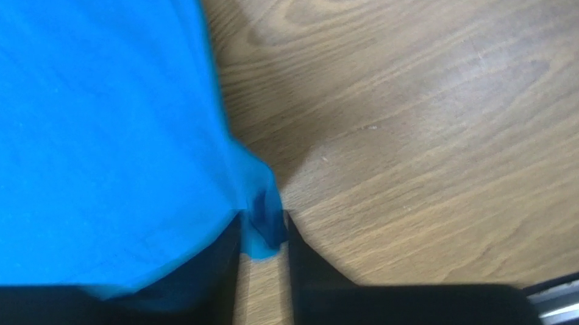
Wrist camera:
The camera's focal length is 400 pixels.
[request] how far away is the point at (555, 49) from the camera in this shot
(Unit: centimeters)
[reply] 18.1 centimeters.
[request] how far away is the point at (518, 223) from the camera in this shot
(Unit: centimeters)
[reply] 21.3 centimeters.
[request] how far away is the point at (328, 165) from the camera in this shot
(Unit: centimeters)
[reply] 21.4 centimeters.
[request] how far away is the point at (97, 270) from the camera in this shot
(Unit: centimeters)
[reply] 26.0 centimeters.
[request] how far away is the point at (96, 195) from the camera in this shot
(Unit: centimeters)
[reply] 23.8 centimeters.
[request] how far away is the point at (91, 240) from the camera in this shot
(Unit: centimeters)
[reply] 25.2 centimeters.
